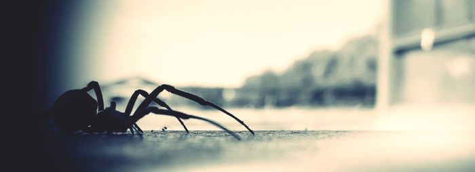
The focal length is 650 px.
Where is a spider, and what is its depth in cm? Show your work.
Pixel: (114, 120)
Edges: (49, 112), (252, 132)
Span in pixels = √((252 − 49)² + (132 − 112)²) = 204 px
True span ≈ 2.9 cm
Depth = focal length × true span ÷ span in pixels = 650 × 2.9 ÷ 204 = 9.2 cm
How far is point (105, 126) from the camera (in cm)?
9.0
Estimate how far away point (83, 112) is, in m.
0.093
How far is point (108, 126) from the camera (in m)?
0.089
